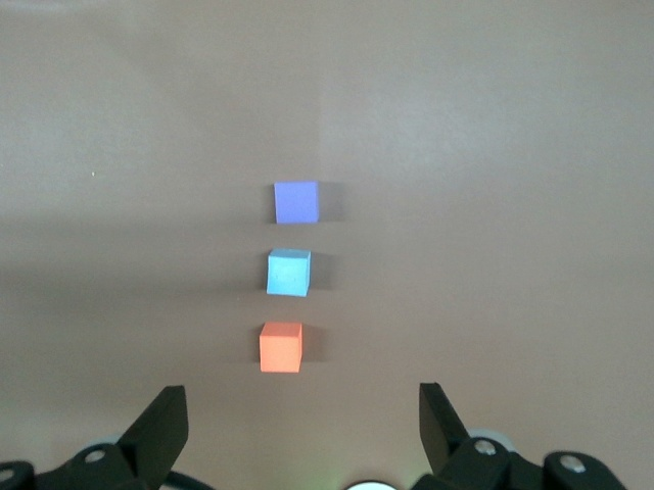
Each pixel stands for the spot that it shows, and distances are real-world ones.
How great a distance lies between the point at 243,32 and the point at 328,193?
0.887ft

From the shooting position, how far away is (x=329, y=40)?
1.908 ft

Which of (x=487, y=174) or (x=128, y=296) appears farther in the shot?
(x=128, y=296)

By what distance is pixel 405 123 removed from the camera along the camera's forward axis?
1.973ft

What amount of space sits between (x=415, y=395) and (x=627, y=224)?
444 millimetres

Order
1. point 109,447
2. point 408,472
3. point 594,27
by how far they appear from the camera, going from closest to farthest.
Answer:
point 109,447 < point 594,27 < point 408,472

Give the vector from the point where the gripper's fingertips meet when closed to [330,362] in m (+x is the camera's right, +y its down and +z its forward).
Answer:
(0.012, 0.143, 0.523)

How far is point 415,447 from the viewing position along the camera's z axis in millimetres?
713

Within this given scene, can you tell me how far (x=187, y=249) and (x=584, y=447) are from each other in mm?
778

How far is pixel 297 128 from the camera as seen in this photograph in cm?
60.9

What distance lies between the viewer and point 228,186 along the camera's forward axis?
63.2 cm

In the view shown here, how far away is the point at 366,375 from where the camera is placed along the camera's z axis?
2.259 feet

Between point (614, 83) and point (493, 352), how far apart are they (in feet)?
1.49

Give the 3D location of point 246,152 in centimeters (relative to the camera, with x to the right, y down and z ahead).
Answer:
(-13.0, -14.8, 62.0)

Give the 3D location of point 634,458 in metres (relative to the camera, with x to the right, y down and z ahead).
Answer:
(0.543, 0.379, 0.701)

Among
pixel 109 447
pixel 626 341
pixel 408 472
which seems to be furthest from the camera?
pixel 408 472

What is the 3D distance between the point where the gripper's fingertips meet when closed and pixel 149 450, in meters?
0.06

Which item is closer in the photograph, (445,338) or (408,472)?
(445,338)

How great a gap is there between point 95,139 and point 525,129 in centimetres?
67.1

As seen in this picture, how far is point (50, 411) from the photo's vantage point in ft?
2.39

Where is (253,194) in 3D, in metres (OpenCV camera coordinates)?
(-0.121, -0.083, 0.633)

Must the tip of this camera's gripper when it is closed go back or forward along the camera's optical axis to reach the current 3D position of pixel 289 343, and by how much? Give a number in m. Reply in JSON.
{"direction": "forward", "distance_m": 0.457}

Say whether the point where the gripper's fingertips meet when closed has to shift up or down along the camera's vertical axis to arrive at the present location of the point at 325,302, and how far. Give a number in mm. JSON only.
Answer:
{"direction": "down", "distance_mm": 34}

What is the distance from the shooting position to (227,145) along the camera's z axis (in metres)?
0.62

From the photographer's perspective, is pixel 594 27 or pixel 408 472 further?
pixel 408 472

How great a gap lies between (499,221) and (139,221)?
1.913 feet

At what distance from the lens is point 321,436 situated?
28.20 inches
